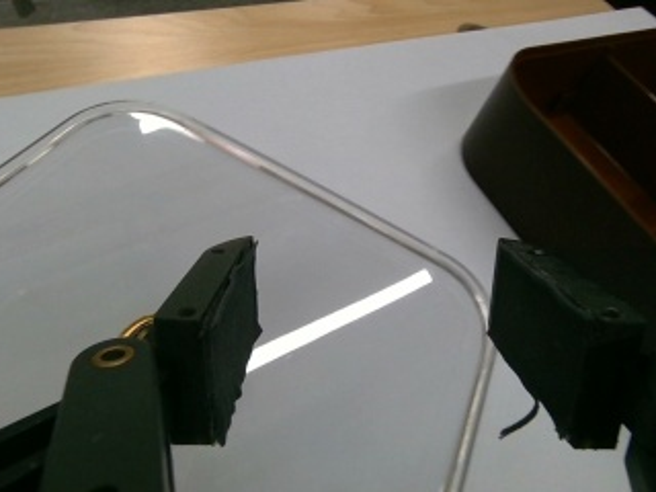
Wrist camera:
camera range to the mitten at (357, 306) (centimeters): not in this picture
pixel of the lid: (109, 234)
